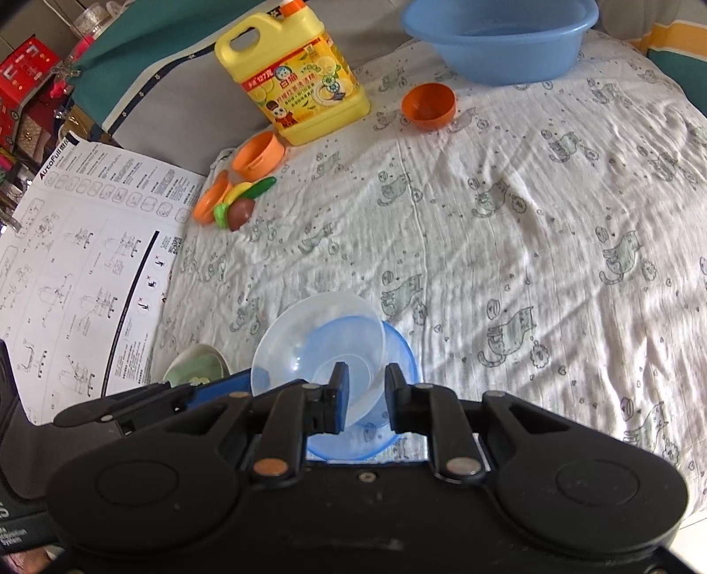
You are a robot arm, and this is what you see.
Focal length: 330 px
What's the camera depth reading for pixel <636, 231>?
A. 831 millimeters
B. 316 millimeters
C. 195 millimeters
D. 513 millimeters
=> C
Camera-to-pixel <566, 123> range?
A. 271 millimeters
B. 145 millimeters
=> A
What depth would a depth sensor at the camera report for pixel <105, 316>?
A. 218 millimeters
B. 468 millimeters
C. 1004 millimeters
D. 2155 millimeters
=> B
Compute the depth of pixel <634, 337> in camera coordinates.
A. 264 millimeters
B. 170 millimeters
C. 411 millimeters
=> B
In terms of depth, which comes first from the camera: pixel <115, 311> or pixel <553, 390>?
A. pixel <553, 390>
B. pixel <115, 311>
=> A
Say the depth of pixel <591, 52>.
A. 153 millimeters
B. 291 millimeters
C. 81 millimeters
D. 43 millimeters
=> B
